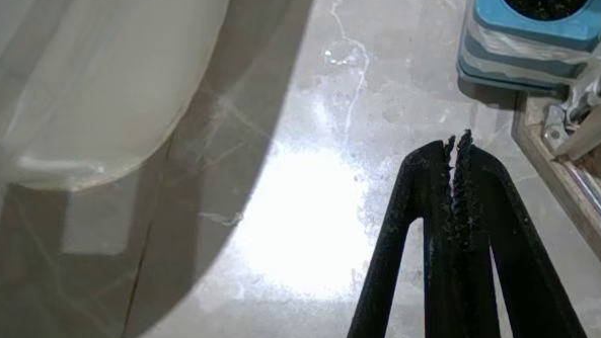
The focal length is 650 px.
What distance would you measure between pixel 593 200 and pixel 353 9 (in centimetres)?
30.8

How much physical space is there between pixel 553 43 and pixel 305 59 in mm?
265

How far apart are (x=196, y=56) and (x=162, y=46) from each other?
7.2 cm

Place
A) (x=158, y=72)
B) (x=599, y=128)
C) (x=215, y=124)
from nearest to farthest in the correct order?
(x=599, y=128), (x=158, y=72), (x=215, y=124)

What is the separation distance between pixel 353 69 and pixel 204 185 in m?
0.19

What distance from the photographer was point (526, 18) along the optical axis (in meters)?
0.49

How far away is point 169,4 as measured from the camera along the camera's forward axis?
0.58 meters

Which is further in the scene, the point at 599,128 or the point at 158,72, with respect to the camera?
the point at 158,72

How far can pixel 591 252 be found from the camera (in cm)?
60.6

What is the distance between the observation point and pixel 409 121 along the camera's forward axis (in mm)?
656

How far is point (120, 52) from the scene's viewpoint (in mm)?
534

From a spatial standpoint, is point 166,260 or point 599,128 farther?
point 166,260

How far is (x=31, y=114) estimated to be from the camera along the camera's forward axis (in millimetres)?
423

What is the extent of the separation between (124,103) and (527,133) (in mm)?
363

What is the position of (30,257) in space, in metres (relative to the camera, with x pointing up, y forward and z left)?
(-0.086, 0.668, 0.259)

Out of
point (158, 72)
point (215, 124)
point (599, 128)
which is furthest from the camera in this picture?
point (215, 124)

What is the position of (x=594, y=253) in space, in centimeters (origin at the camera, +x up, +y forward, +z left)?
(-8.1, 60.5, -28.4)

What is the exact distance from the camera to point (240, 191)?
25.79 inches

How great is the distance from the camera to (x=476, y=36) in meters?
0.52

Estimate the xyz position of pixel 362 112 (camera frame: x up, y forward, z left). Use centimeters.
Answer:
(5.7, 66.1, -6.2)

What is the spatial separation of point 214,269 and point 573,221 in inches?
13.78

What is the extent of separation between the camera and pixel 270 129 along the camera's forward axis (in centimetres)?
66.5
